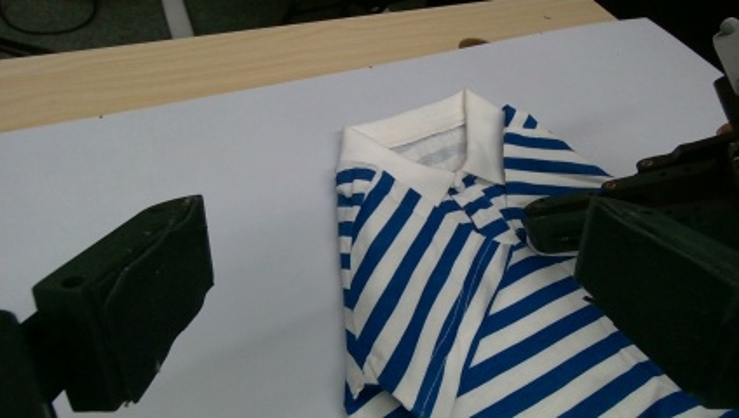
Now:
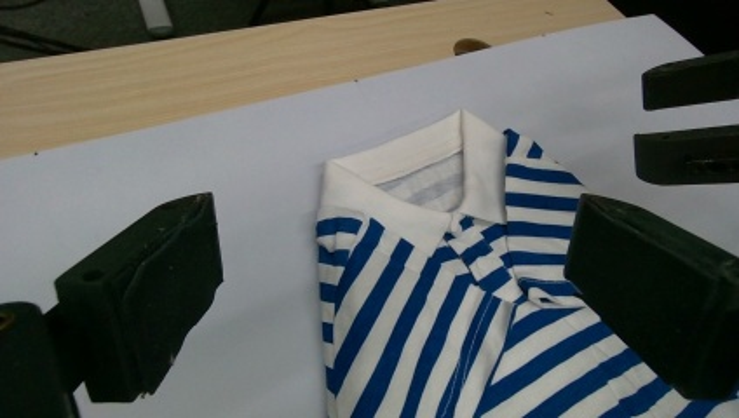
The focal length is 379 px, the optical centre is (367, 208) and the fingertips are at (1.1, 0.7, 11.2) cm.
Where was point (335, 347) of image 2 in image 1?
[351, 273]
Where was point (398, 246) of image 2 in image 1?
[407, 194]
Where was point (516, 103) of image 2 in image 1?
[516, 87]
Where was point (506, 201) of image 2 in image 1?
[504, 165]
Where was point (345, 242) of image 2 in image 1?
[361, 187]
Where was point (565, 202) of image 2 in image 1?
[557, 165]
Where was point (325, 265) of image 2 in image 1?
[343, 208]
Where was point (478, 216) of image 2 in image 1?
[479, 176]
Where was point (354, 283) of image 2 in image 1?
[368, 220]
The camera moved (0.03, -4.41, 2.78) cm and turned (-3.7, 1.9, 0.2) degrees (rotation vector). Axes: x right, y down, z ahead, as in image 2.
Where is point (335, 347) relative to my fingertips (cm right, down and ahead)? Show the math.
In image 1: (351, 273)
Lens distortion: small
Without the rotation = (351, 273) rotated by (3.7, -1.9, -0.2) degrees = (339, 248)
Parallax in y = 248 - 347 = -99 px
Pixels from centre = 248 - 208 = 40 px
Depth = (focal length · move down - pixels from centre · move ahead) / parallax = (379 · (-4.41) - 40 · 2.78) / (-99) = (-1671.39 - 111.2) / (-99) = -1782.59 / (-99) = 18.0 cm
Right of the camera = (x - centre x) · depth / focal length = (335 - 367) · 18.0 / 379 = -1.5 cm
Down from the camera = (y - centre y) · depth / focal length = (347 - 208) · 18.0 / 379 = 6.6 cm
From the fingertips = (right, down, depth) - fingertips = (-1.5, 6.6, 18.0) - (1.1, 0.7, 11.2) = (-2.6, 5.9, 6.8) cm
Between the fingers? no
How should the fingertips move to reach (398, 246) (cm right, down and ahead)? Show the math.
In image 1: (407, 194)
Lens distortion: small
Without the rotation = (407, 194) rotated by (3.7, -1.9, -0.2) degrees = (394, 169)
Parallax in y = 169 - 246 = -77 px
Pixels from centre = 169 - 208 = -39 px
Depth = (focal length · move down - pixels from centre · move ahead) / parallax = (379 · (-4.41) - (-39) · 2.78) / (-77) = (-1671.39 - (-108.42)) / (-77) = -1562.97 / (-77) = 20.3 cm
Right of the camera = (x - centre x) · depth / focal length = (398 - 367) · 20.3 / 379 = 1.7 cm
Down from the camera = (y - centre y) · depth / focal length = (246 - 208) · 20.3 / 379 = 2.0 cm
From the fingertips = (right, down, depth) - fingertips = (1.7, 2.0, 20.3) - (1.1, 0.7, 11.2) = (0.6, 1.3, 9.1) cm
Between the fingers? no
